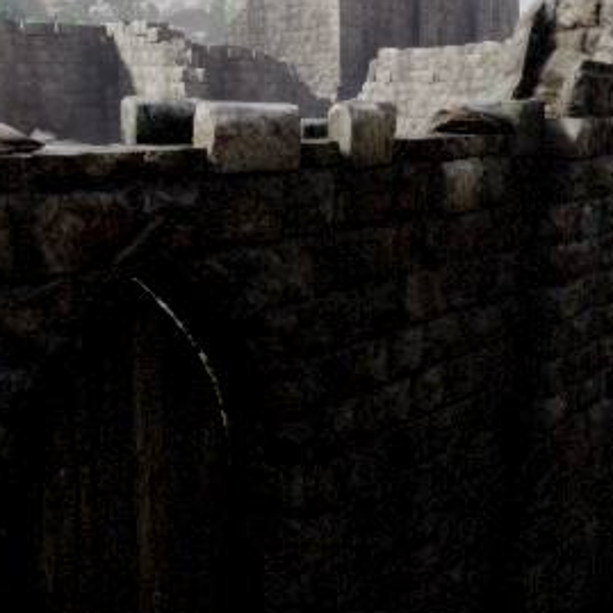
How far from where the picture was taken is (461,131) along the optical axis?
18.9 feet

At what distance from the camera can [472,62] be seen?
967 inches

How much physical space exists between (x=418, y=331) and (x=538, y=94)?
3039mm

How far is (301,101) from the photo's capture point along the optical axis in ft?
95.6

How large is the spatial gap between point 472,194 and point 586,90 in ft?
4.89

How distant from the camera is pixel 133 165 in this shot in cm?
377

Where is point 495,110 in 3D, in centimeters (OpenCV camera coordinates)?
(155, -160, 585)

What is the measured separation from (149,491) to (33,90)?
819 inches

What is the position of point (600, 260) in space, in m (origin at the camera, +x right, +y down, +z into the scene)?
(2.81, -0.44, 6.74)

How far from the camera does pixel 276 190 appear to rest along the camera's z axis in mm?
4387

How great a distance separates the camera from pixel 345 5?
29293 millimetres

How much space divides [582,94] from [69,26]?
20558 mm

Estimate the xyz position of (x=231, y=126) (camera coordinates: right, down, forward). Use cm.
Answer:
(-39, -97, 398)

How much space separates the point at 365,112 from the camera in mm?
4607

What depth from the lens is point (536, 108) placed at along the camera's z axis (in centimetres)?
597

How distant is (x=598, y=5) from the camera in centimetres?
669
